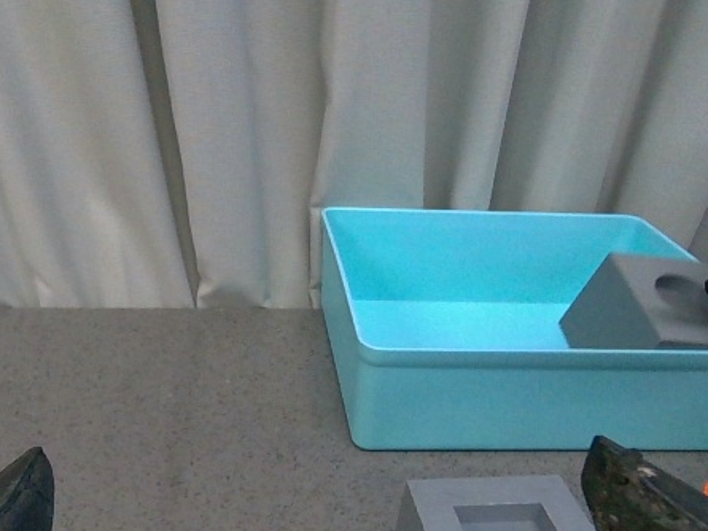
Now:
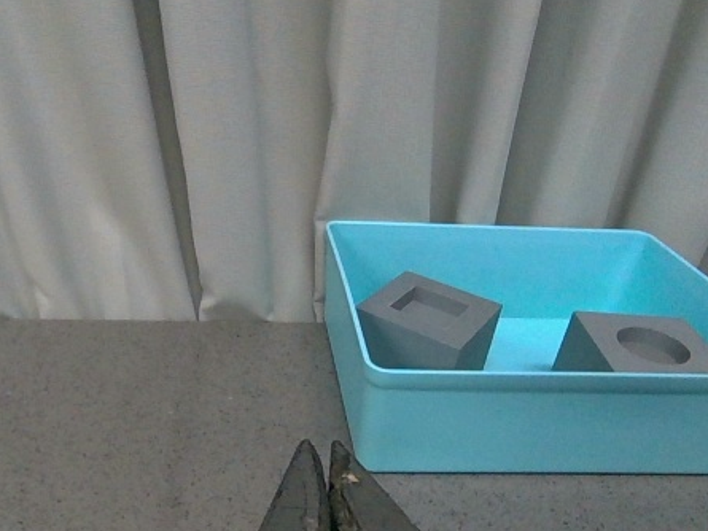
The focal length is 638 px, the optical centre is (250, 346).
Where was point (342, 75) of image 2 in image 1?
[335, 63]
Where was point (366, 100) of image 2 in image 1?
[359, 88]
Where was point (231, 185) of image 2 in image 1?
[227, 172]
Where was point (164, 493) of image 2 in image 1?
[164, 472]
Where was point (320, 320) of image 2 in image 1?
[316, 306]
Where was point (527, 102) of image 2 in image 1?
[518, 89]
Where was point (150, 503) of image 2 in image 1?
[150, 481]
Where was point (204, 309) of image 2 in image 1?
[202, 296]
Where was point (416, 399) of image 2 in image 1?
[409, 377]
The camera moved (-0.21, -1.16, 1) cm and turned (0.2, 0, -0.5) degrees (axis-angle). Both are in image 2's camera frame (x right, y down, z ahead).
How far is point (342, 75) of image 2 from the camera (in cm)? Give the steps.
In image 1: (335, 63)
Lens distortion: small
With the camera's turn undone = (335, 63) rotated by (-0.2, 0, 0.5) degrees = (337, 66)
Disparity in y = 66 − 75 = -9 px, too small to triangulate
Estimated depth ≈ 50.8 cm
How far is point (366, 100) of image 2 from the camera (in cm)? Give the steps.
In image 1: (359, 88)
Lens distortion: small
With the camera's turn undone = (359, 88) rotated by (-0.2, 0, 0.5) degrees = (361, 92)
Disparity in y = 92 − 100 = -8 px, too small to triangulate
Estimated depth ≈ 52.1 cm
